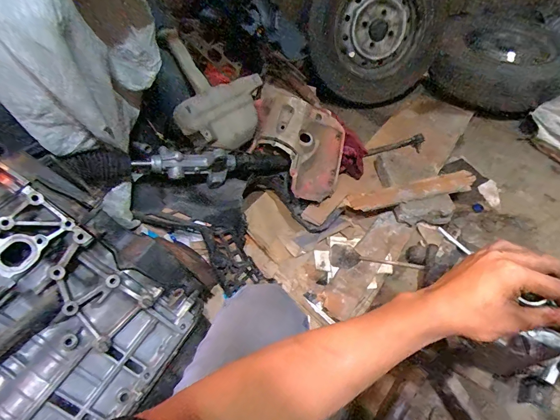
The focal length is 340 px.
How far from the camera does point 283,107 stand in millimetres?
1000

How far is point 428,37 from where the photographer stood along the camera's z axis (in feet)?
4.35

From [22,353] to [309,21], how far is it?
119.5 cm

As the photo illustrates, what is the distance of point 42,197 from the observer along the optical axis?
0.54 meters

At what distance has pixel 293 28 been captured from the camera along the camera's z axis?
114.1 cm

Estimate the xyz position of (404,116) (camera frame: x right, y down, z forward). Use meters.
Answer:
(0.510, -0.382, 1.372)

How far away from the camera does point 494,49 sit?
1349 mm

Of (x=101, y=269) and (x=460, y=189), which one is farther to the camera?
(x=460, y=189)

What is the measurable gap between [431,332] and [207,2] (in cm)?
92.6

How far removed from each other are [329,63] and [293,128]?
417 millimetres

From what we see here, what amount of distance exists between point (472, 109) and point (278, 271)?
3.581 feet

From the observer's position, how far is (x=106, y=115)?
730mm

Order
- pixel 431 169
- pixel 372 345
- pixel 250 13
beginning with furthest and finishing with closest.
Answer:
pixel 431 169
pixel 250 13
pixel 372 345

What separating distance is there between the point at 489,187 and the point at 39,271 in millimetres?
1275

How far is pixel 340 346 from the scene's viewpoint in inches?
12.68

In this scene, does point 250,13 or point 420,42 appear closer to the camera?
point 250,13

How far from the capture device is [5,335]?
0.52 meters

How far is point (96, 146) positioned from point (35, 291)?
348 mm

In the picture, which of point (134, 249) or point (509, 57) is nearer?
point (134, 249)

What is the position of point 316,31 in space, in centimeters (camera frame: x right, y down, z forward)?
(12.7, -62.7, 117.9)

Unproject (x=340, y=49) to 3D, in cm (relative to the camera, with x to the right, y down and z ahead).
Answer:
(22.3, -59.6, 125.0)

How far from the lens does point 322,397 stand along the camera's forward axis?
0.29 metres

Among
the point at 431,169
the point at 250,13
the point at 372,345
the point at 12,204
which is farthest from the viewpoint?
the point at 431,169
